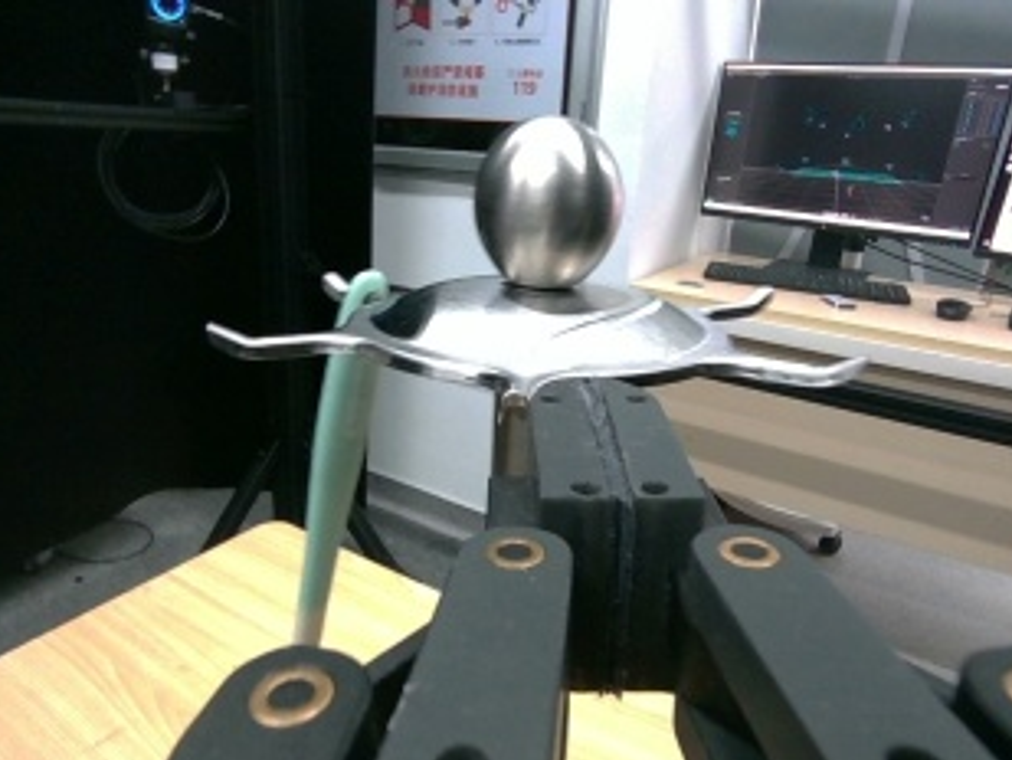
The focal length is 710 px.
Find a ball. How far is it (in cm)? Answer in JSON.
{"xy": [548, 201], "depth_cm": 14.5}
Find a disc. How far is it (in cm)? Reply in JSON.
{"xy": [538, 335], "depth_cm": 14.2}
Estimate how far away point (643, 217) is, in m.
1.527
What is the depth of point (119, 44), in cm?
134.3
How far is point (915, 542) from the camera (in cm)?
134.9
